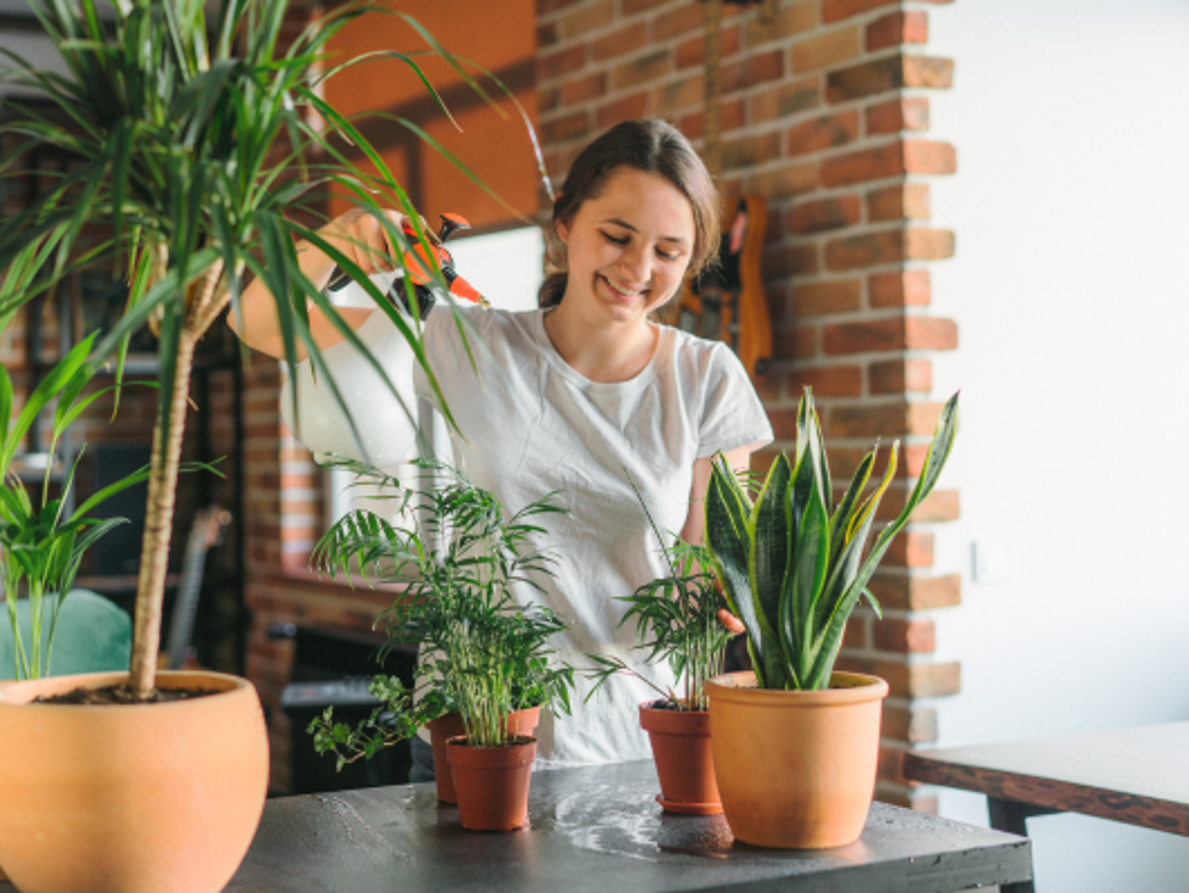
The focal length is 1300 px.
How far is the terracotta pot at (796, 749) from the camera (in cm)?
107.5
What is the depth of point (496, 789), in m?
1.135
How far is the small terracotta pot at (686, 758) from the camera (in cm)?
119.8
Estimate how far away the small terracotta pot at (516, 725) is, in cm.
119.9
